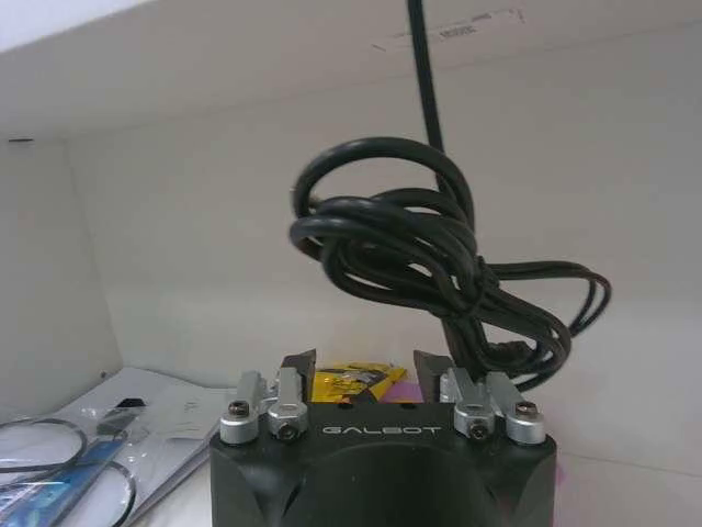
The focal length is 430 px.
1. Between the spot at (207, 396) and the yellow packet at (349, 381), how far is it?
Around 21.5 cm, point to point.
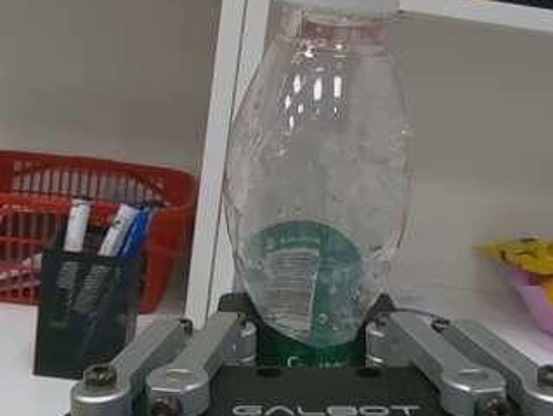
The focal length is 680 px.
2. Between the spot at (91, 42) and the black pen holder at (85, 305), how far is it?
Around 34.9 cm, point to point.
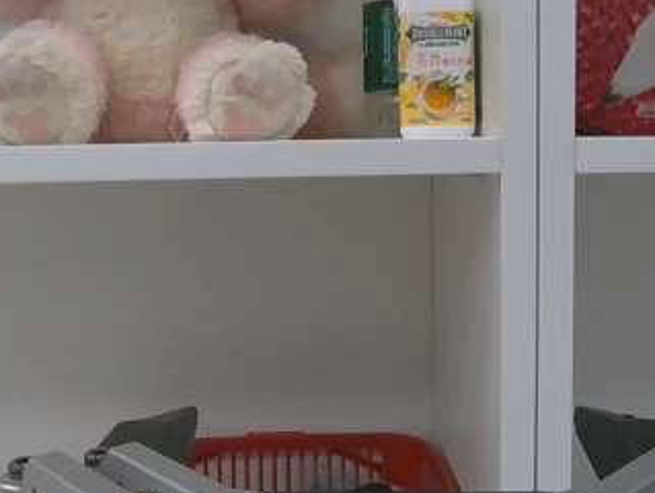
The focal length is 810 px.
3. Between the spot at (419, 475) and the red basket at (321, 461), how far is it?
Around 8.2 cm, point to point.
